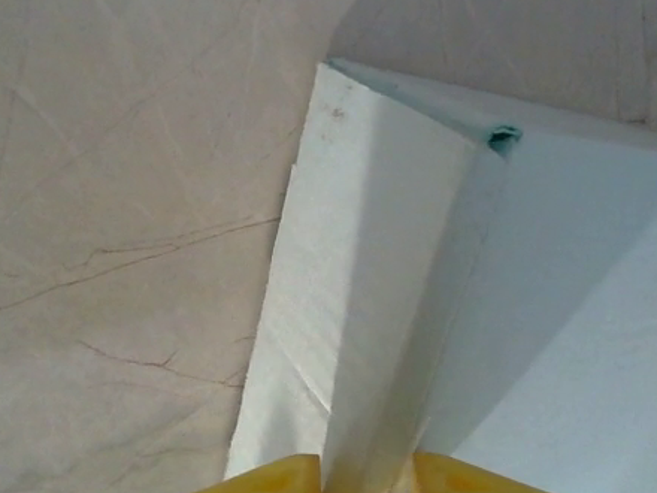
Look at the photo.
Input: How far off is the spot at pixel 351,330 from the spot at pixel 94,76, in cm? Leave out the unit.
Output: 5.1
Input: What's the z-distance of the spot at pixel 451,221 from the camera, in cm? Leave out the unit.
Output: 7.2
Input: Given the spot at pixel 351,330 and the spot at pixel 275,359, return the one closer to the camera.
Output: spot at pixel 351,330
